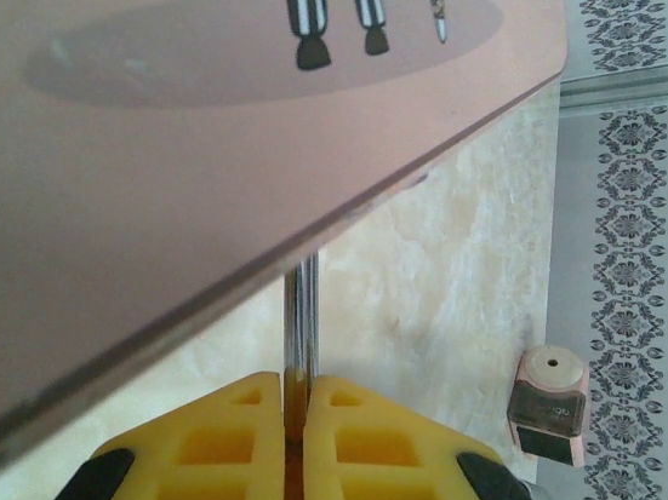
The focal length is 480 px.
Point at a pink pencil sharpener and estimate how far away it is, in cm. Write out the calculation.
Pixel: (549, 404)
Endpoints: (544, 457), (551, 345)
Apparent size = sqrt((551 - 544)^2 + (457 - 345)^2) = 112 px
Real size: about 9.9 cm
Depth = focal length * real size / apparent size = 480 * 9.9 / 112 = 42.4 cm
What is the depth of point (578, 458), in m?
0.402
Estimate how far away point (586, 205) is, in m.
0.617
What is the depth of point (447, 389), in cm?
31.1
